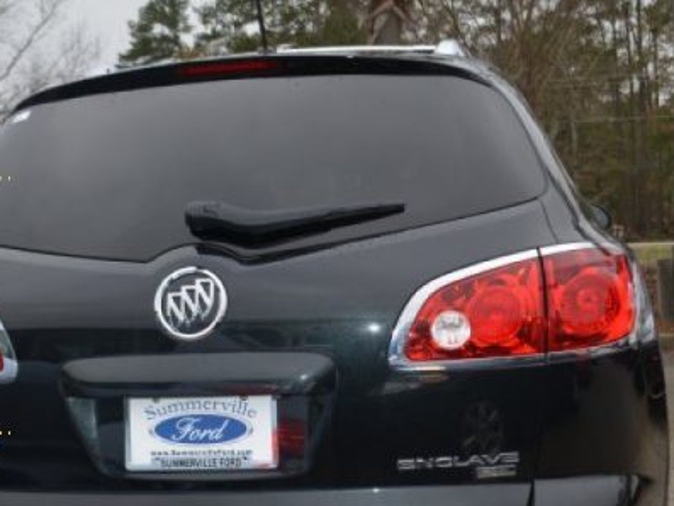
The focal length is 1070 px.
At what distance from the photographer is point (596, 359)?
7.27 feet

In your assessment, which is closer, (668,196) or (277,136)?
(277,136)

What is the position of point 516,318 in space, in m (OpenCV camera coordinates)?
(0.36, 0.13, 2.16)

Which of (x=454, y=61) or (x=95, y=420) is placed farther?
(x=454, y=61)

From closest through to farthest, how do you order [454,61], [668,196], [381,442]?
1. [381,442]
2. [454,61]
3. [668,196]

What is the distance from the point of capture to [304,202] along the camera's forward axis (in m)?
2.30

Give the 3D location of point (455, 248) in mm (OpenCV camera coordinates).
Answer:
(243, -8, 2194)

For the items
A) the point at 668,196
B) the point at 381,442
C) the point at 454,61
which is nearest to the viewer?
the point at 381,442

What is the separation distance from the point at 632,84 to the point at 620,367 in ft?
70.3

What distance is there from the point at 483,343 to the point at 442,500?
32 centimetres

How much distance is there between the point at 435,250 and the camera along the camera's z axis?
7.19ft

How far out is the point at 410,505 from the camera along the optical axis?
6.84 feet

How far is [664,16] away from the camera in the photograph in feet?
86.2

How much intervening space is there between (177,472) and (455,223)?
77 cm

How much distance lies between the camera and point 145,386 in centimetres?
218

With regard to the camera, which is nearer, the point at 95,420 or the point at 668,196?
the point at 95,420

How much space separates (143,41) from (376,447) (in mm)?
46788

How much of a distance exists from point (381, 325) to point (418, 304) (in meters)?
0.09

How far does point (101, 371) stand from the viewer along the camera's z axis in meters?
2.21

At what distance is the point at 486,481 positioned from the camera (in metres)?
2.12

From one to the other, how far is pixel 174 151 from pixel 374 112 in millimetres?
466

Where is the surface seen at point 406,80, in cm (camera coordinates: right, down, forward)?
(16, -40, 257)

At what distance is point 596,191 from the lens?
17.0 meters
